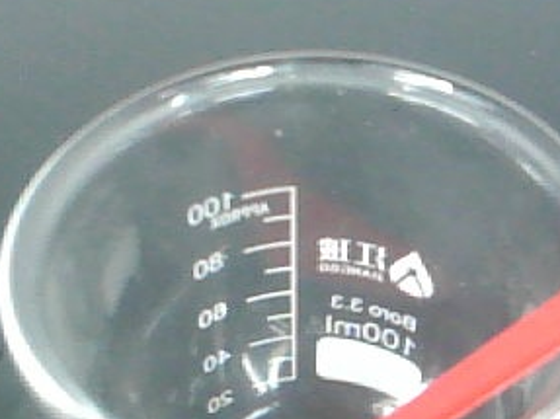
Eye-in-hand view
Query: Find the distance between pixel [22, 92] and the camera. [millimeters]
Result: 235 mm
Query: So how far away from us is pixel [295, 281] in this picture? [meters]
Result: 0.132 m
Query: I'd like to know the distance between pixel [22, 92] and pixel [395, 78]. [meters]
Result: 0.141 m
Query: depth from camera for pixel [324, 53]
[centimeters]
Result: 24.8 cm
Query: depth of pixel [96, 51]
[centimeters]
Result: 24.4 cm
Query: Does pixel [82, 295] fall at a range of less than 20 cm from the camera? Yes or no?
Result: yes
